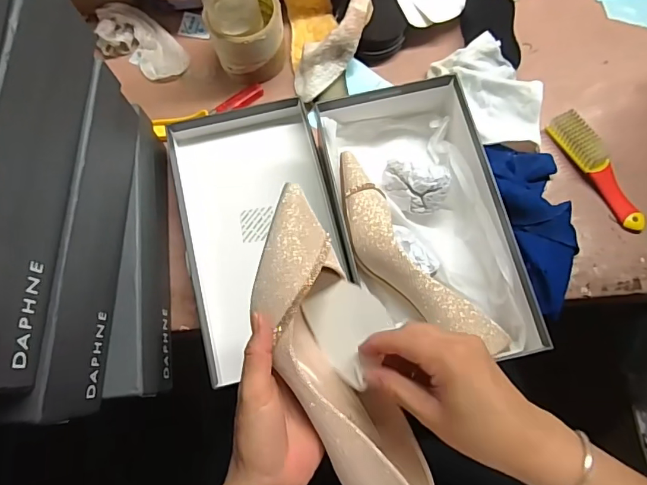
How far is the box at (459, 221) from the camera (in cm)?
50.6
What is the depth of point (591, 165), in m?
0.537
